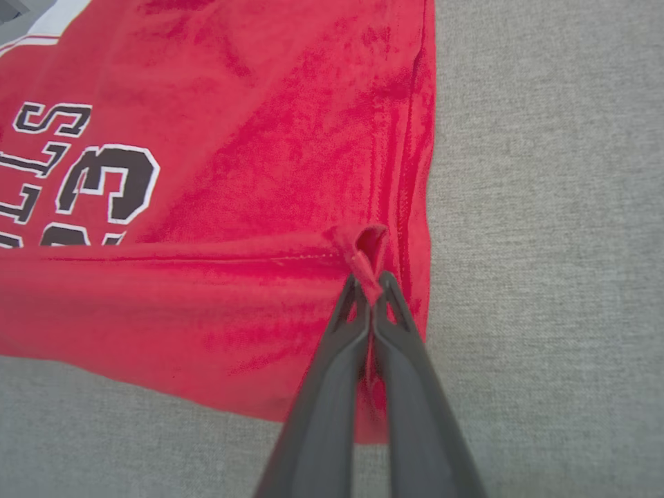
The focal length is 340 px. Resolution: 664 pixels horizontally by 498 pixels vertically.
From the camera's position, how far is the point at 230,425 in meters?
0.153

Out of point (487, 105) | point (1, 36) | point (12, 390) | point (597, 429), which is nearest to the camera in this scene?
point (597, 429)

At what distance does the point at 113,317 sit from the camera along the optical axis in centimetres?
16.9

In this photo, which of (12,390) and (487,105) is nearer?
(487,105)

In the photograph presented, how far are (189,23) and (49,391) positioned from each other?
0.758 feet

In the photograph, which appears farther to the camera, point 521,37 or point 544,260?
point 521,37

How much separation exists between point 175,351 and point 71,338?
6.4cm

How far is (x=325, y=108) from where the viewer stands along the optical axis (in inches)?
6.68

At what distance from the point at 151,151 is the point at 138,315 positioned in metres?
0.092

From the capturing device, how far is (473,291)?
13.2cm

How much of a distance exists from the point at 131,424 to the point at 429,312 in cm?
15.4

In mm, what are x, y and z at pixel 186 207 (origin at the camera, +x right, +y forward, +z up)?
(-74, 179, 22)

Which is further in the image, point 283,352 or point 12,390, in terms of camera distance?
point 12,390

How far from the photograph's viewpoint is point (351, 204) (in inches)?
5.97

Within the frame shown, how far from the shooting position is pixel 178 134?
194 mm

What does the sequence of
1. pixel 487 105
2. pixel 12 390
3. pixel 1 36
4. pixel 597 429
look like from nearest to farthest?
pixel 597 429 → pixel 487 105 → pixel 12 390 → pixel 1 36

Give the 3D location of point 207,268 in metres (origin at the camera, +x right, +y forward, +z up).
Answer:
(-0.055, 0.155, -0.008)

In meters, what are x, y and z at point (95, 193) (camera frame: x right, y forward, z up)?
(-0.134, 0.199, 0.032)

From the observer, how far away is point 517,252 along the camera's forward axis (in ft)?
0.426

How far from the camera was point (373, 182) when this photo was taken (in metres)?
0.151

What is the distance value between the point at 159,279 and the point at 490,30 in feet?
0.650

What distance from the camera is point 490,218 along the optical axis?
0.447ft

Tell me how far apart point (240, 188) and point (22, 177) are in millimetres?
170
